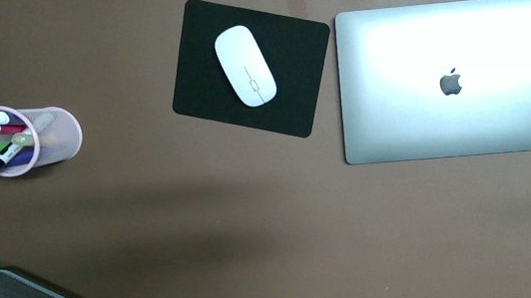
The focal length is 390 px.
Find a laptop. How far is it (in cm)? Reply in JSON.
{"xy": [448, 79], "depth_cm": 53.3}
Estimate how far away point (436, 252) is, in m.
0.583
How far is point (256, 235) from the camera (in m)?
0.591
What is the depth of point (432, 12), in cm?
51.9
